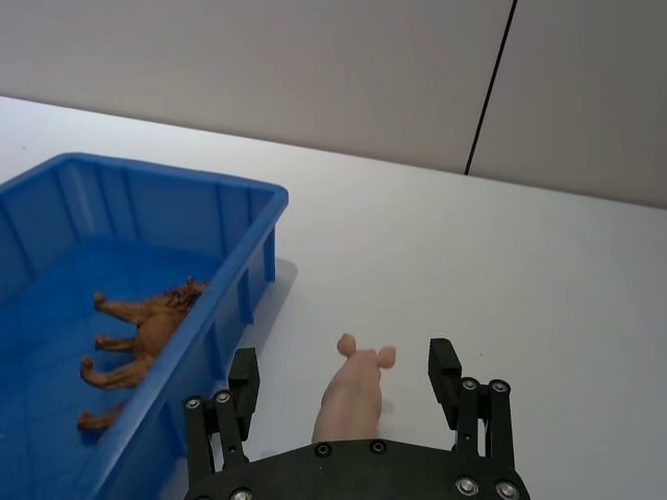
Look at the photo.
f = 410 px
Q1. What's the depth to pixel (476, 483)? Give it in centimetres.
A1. around 10.0 centimetres

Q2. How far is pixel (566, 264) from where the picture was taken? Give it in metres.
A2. around 0.367 metres

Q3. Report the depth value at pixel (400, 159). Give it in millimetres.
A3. around 522 millimetres

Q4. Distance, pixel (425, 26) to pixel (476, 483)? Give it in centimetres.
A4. around 45.0 centimetres

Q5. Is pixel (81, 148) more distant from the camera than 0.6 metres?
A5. no

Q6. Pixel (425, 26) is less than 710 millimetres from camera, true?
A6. yes

